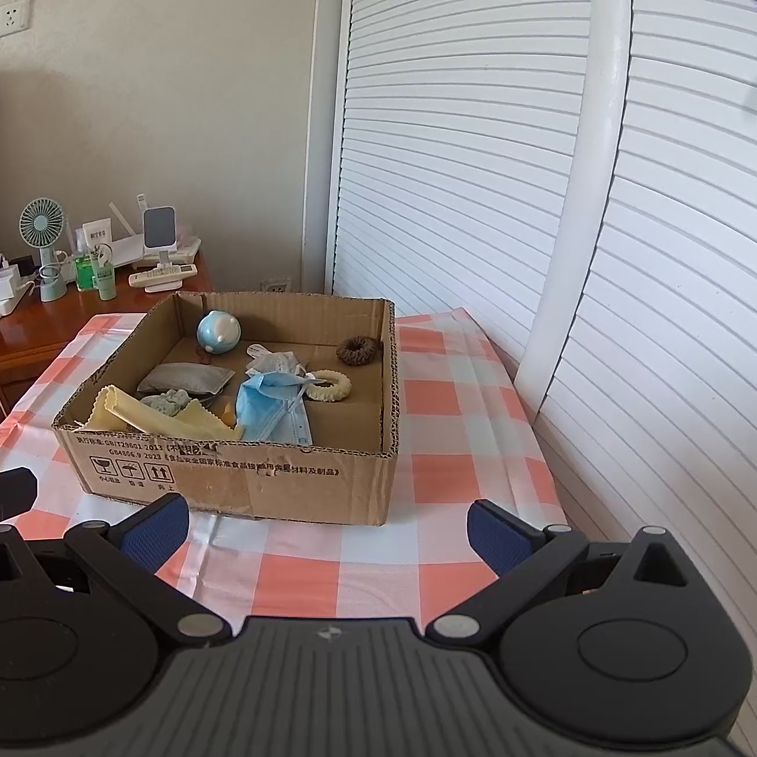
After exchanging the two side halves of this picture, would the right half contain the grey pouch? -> yes
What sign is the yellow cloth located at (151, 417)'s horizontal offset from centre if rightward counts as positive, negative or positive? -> negative
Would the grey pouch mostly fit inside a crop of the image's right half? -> no
